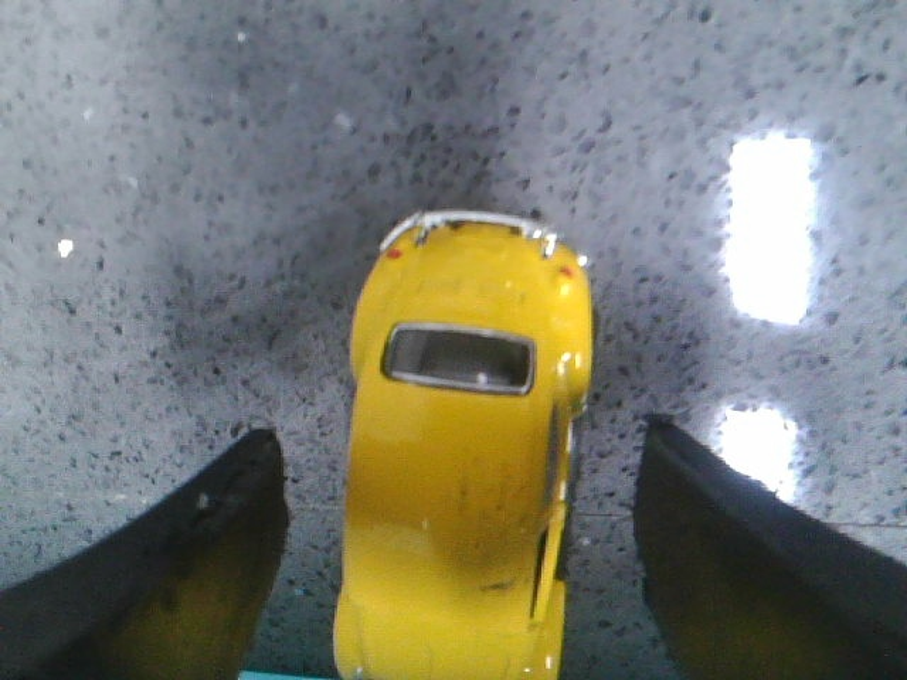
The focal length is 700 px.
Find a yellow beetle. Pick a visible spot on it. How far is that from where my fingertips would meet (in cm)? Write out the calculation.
Where the fingertips would meet: at (451, 510), depth ≈ 11.6 cm
Yellow beetle: at (471, 347), depth ≈ 11.2 cm
Forward = object depth − fingertip depth = 11.2 − 11.6 = -0.4 cm
Right of the fingertips ≈ 0.3 cm
Down from the fingertips ≈ -2.7 cm
Distance = √(forward² + right² + down²) = √((-0.4)² + 0.3² + (-2.7)²) = 2.7 cm
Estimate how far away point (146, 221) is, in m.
0.152
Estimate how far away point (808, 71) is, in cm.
12.3
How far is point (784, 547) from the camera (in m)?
0.077
